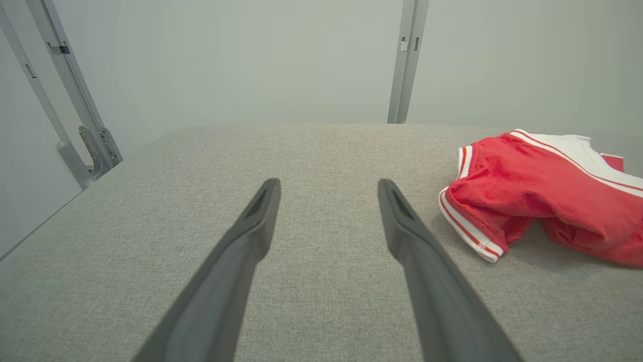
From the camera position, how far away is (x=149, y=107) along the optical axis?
0.802m

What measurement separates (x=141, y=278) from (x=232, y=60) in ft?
2.230

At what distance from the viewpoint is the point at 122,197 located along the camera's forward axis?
0.304m

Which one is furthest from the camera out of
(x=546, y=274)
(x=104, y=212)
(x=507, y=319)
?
(x=104, y=212)

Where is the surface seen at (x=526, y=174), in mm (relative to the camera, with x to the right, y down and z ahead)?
(184, 1, 213)

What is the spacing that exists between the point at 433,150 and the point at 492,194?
0.183m

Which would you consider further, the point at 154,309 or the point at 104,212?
the point at 104,212

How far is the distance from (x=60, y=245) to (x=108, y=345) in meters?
0.149

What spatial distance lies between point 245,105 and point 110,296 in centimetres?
68.8

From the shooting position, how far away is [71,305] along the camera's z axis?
0.624 feet

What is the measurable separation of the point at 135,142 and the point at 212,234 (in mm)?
859

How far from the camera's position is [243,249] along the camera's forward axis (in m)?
0.072

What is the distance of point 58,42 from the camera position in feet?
2.211

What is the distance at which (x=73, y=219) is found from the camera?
0.276 meters

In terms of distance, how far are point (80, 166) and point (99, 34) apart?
0.409 meters

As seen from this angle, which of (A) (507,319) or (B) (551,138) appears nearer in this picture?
(A) (507,319)

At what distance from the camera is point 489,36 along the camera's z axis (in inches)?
27.07

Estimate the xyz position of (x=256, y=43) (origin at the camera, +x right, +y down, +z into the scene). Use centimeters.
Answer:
(-18.4, -37.6, 70.2)

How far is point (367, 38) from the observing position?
27.31 inches

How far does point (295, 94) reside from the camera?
0.779 metres

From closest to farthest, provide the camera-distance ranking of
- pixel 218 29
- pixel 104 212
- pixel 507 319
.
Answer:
pixel 507 319 → pixel 104 212 → pixel 218 29

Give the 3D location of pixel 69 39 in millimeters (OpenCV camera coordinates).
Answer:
(-753, -401, 685)

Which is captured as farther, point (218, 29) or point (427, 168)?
point (218, 29)
